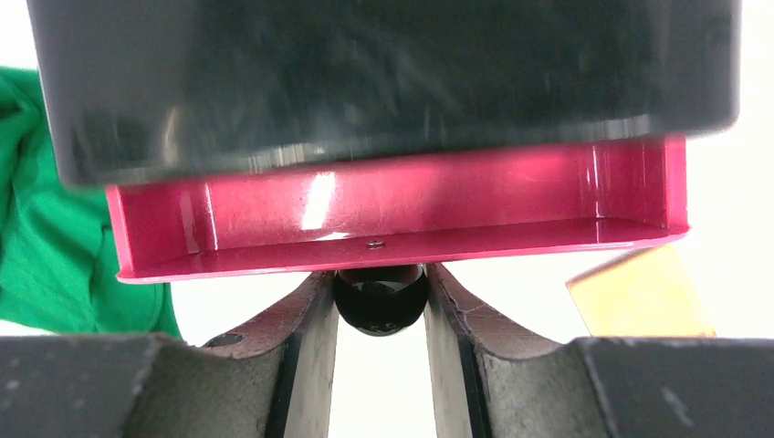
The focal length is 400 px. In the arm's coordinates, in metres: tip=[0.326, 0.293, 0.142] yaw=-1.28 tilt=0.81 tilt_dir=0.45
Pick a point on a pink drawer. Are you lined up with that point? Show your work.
Pink drawer: pixel (393, 220)
Where the gripper would land, going straight down: (380, 264)
Error right in the picture ≈ 0.005 m
Error up in the picture ≈ 0.017 m
Picture right, in the arm's axes = (cos(yaw), sin(yaw)) = (cos(-1.28), sin(-1.28)) = (0.287, -0.958)
Picture up, in the arm's axes = (-sin(yaw), cos(yaw)) = (0.958, 0.287)
Move = error right × picture right + error up × picture up = 0.005 × (0.287, -0.958) + 0.017 × (0.958, 0.287) = (0.018, 0.000) m
Target = tip + move = (0.326, 0.293) + (0.018, 0.000) = (0.344, 0.293) m
Length of the move = √(0.018² + 0.000²) = 0.018 m
Lined up (within 0.02 m)? 0.018 < 0.02, so yes
